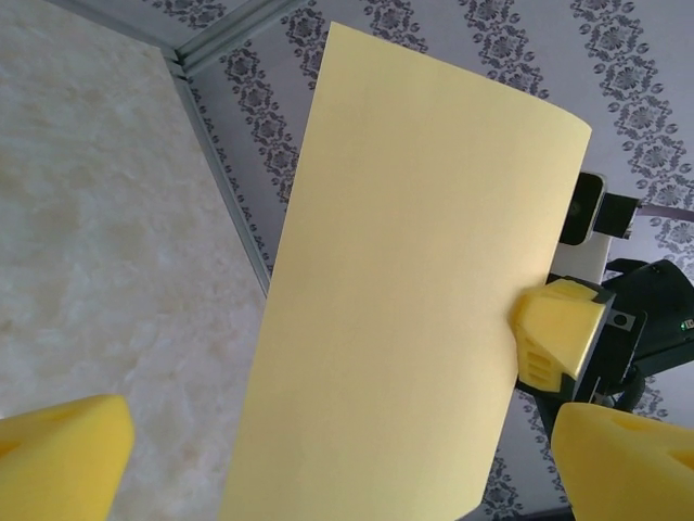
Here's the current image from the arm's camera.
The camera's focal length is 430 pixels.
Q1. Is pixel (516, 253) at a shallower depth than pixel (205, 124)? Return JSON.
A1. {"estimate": true}

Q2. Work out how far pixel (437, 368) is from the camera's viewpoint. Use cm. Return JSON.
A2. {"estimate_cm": 15.8}

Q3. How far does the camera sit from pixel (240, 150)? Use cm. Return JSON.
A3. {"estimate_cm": 77.2}

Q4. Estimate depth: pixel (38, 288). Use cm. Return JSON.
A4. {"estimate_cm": 35.5}

